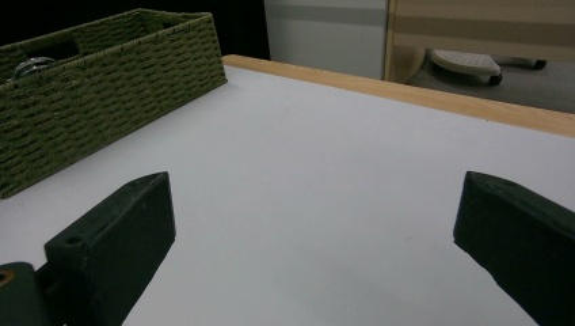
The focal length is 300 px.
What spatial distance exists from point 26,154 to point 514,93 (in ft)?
6.469

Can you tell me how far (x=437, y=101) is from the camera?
45.5 centimetres

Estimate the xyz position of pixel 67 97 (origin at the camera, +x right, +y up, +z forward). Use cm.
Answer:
(-28.1, 8.3, 37.3)

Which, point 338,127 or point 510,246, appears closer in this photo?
point 510,246

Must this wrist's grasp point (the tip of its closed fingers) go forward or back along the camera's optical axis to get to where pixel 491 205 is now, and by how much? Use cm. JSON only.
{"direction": "back", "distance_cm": 3.4}

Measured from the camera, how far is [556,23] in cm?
105.2

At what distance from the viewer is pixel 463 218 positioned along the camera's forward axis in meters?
0.088

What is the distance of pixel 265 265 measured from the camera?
246 mm

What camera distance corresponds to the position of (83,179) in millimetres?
373

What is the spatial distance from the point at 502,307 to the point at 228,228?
22.1cm

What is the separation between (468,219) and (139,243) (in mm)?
91

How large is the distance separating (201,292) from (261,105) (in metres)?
0.310

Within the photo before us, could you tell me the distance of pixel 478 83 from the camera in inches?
66.28

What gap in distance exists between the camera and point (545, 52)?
1.111 m

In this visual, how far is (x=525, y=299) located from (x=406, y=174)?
0.813 ft

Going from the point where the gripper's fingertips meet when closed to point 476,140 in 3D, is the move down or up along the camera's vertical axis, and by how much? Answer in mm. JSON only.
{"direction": "up", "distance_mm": 32}

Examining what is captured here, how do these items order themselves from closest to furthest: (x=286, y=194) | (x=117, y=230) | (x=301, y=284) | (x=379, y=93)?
(x=117, y=230) < (x=301, y=284) < (x=286, y=194) < (x=379, y=93)

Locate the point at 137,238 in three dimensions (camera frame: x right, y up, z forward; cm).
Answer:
(-3.6, -1.8, 7.1)

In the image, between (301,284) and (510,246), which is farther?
(301,284)

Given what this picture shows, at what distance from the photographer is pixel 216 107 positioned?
0.484 m

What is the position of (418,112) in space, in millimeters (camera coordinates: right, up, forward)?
(179, 69, 401)

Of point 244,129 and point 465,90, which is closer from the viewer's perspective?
point 244,129

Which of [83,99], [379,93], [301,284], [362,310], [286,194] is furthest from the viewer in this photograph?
[379,93]

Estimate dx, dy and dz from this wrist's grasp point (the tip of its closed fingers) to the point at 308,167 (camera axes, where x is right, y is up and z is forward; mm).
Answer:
(16, 1, 226)

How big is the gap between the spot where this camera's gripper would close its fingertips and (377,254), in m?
0.160

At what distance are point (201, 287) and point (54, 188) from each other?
26.7 cm

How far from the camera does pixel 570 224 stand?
0.062 m
